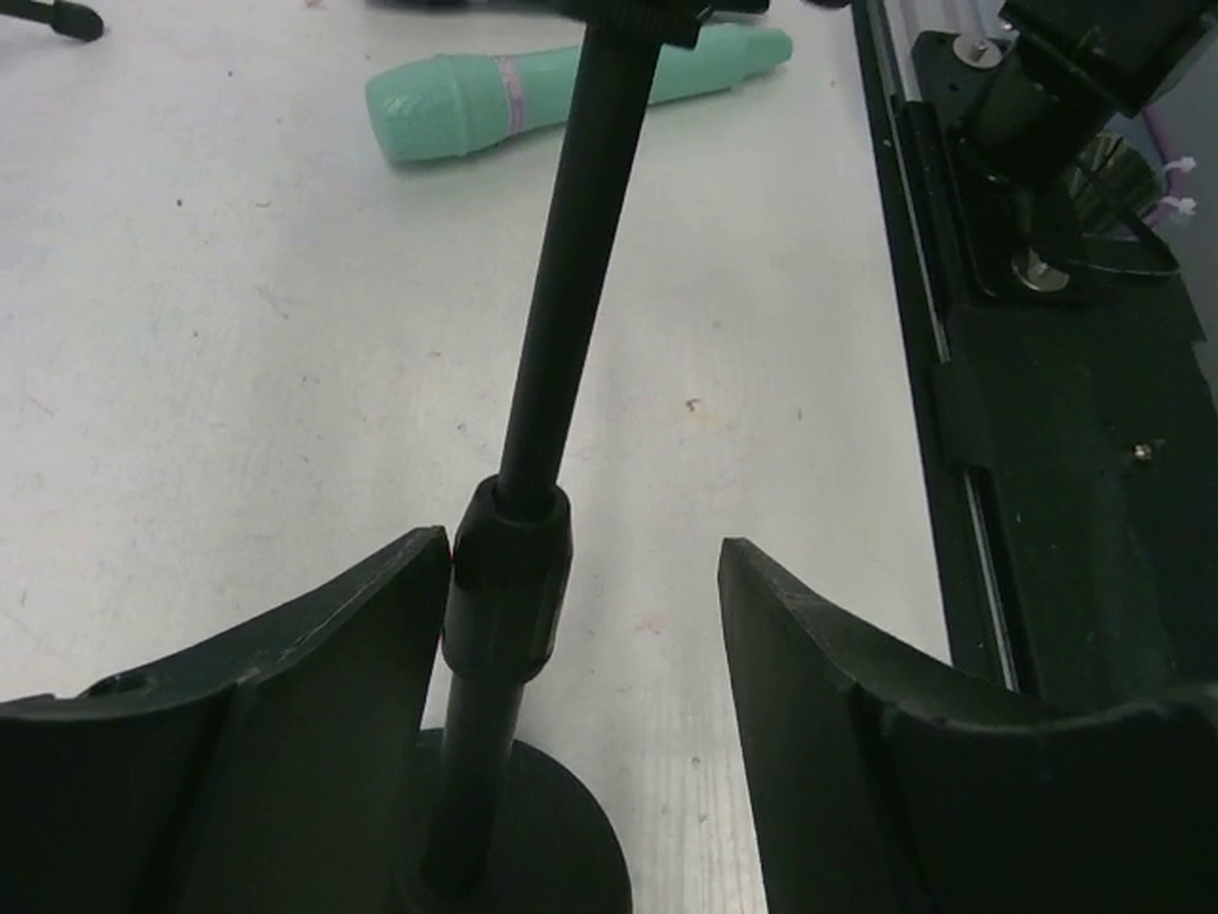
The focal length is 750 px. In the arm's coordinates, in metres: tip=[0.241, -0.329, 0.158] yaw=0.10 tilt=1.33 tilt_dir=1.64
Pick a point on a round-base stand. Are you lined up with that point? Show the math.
Round-base stand: pixel (556, 861)
Spot straight below the gripper: (577, 563)
Error right in the image ≈ 0.003 m
Error up in the image ≈ -0.061 m
Image right, in the arm's axes = (cos(yaw), sin(yaw)) = (cos(0.10), sin(0.10)) = (0.995, 0.100)
Image up, in the arm's axes = (-sin(yaw), cos(yaw)) = (-0.100, 0.995)
Move = error right × image right + error up × image up = 0.003 × (0.995, 0.100) + (-0.061) × (-0.100, 0.995) = (0.009, -0.060) m
New position = tip + move = (0.241, -0.329) + (0.009, -0.060) = (0.250, -0.389) m
Distance to move = √(0.009² + (-0.060)²) = 0.061 m
Lined up (within 0.02 m)? 0.061 ≥ 0.02, so no
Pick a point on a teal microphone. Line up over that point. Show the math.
Teal microphone: pixel (446, 105)
Spot straight below the gripper: (577, 563)
Error right in the image ≈ -0.062 m
Error up in the image ≈ 0.248 m
Image right, in the arm's axes = (cos(yaw), sin(yaw)) = (cos(0.10), sin(0.10)) = (0.995, 0.100)
Image up, in the arm's axes = (-sin(yaw), cos(yaw)) = (-0.100, 0.995)
Move = error right × image right + error up × image up = -0.062 × (0.995, 0.100) + 0.248 × (-0.100, 0.995) = (-0.086, 0.241) m
New position = tip + move = (0.241, -0.329) + (-0.086, 0.241) = (0.155, -0.088) m
Distance to move = √((-0.086)² + 0.241²) = 0.256 m
Lined up before the move (within 0.02 m)? 0.256 ≥ 0.02, so no
